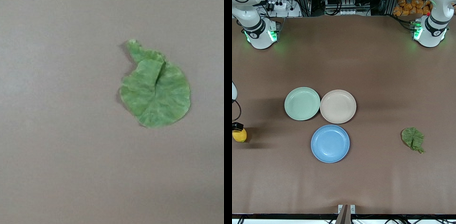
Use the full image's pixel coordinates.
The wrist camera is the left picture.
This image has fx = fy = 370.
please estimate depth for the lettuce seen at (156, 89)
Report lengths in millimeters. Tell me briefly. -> The lettuce seen at (156, 89) lies at roughly 615 millimeters from the camera.
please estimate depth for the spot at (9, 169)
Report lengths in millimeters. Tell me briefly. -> The spot at (9, 169) lies at roughly 621 millimeters from the camera.
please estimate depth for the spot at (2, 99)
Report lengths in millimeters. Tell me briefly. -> The spot at (2, 99) lies at roughly 618 millimeters from the camera.
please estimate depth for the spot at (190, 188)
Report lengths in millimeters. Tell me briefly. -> The spot at (190, 188) lies at roughly 630 millimeters from the camera.
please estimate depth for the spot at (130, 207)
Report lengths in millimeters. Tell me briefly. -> The spot at (130, 207) lies at roughly 628 millimeters from the camera.
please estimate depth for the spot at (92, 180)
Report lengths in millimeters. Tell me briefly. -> The spot at (92, 180) lies at roughly 626 millimeters from the camera.
